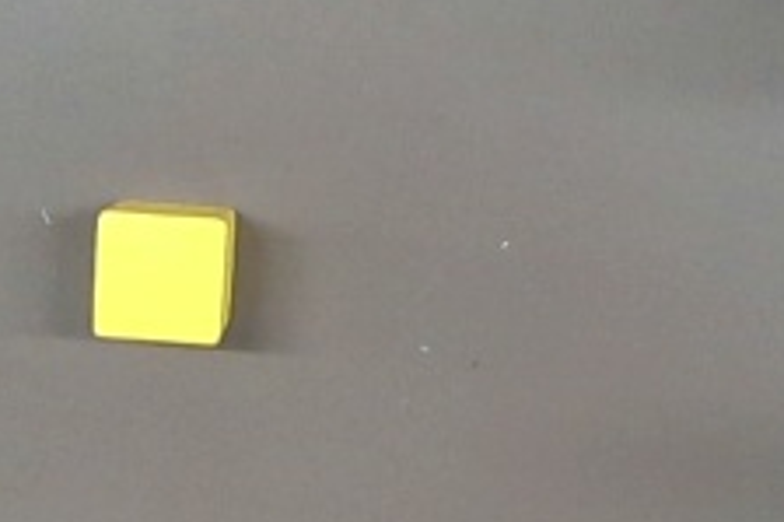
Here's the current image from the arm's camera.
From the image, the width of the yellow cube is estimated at fifty-two millimetres.
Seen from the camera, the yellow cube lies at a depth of five hundred nineteen millimetres.
